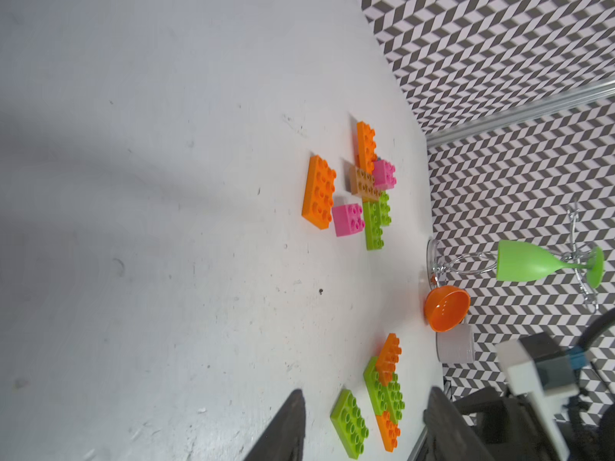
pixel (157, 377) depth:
14.5 cm.
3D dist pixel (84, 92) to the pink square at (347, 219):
21.0 cm.
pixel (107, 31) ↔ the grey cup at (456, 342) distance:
72.6 cm.
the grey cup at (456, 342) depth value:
58.0 cm.
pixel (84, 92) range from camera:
14.4 cm.
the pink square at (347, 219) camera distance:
28.7 cm.
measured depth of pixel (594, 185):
55.6 cm.
